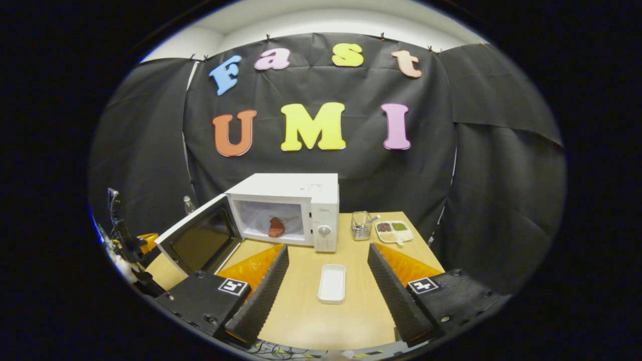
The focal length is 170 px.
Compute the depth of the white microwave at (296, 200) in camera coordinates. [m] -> 0.499 meters.
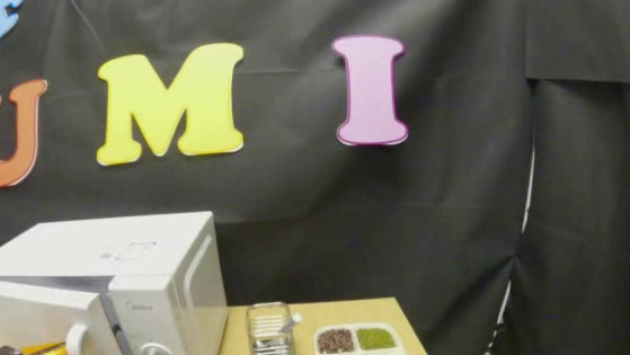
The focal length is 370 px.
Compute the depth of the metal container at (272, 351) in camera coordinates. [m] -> 0.524 meters.
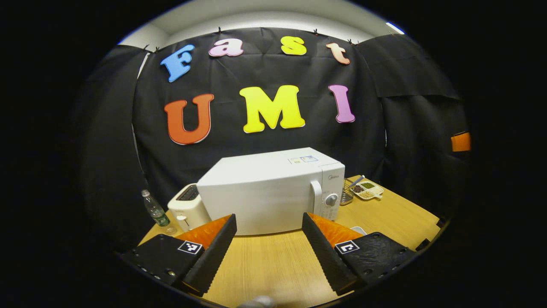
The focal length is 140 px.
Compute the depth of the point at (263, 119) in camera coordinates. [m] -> 0.706 meters.
